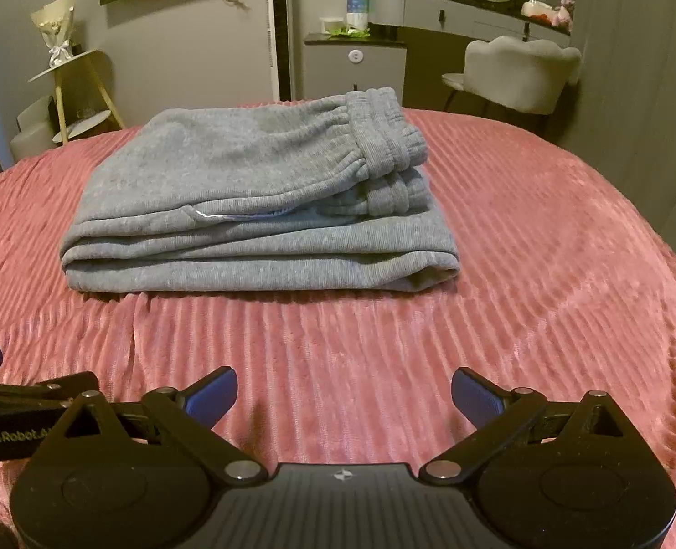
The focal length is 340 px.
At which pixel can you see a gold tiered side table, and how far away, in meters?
[87,125], 1.366 meters

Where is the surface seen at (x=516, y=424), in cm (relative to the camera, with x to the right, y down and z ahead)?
(4.3, 3.6, 6.7)

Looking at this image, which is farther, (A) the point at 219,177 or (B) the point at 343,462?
(A) the point at 219,177

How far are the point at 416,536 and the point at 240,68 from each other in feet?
6.15

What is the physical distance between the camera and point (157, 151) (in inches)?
10.97

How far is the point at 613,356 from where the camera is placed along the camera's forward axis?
0.19m

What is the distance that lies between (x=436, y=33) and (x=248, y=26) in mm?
921

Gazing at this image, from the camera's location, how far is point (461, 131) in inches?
16.73

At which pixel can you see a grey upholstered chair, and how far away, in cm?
(516,73), 86.0 cm

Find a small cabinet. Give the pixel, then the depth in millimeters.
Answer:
(354, 64), 1086 millimeters

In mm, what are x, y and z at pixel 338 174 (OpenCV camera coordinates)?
(0, -71, 231)

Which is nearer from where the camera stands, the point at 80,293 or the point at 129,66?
the point at 80,293

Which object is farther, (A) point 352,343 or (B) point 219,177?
(B) point 219,177

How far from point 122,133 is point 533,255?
63.9 centimetres

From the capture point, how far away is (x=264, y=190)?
227 millimetres

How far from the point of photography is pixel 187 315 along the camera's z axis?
0.21m

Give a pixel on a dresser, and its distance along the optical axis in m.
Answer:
(475, 14), 0.897 m

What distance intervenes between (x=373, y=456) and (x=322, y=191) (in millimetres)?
171

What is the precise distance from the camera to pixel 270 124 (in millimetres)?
316

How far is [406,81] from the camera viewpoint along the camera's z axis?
1.15m

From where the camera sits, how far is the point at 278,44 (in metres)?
1.17
